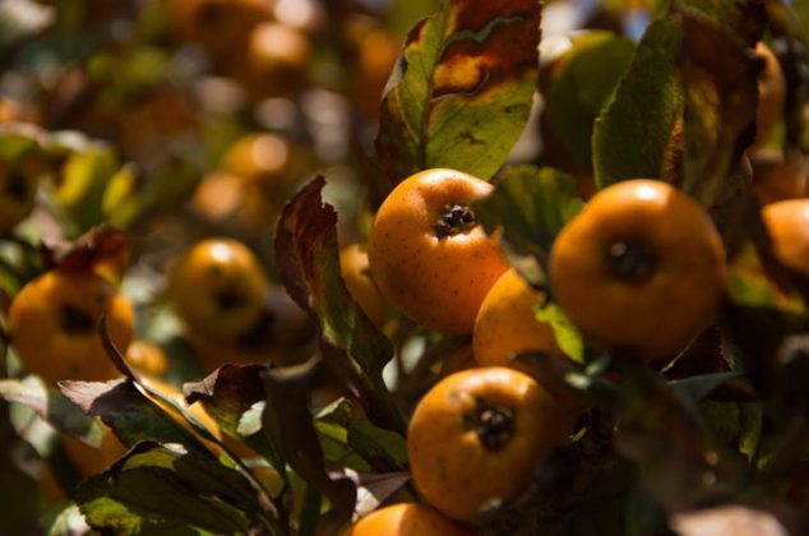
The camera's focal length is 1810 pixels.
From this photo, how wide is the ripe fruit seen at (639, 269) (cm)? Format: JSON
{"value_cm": 2.1}
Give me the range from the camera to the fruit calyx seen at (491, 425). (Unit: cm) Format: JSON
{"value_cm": 22.3}
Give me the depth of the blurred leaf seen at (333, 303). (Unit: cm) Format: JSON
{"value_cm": 25.3}
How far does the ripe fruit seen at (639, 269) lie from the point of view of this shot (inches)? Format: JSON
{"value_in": 8.1}
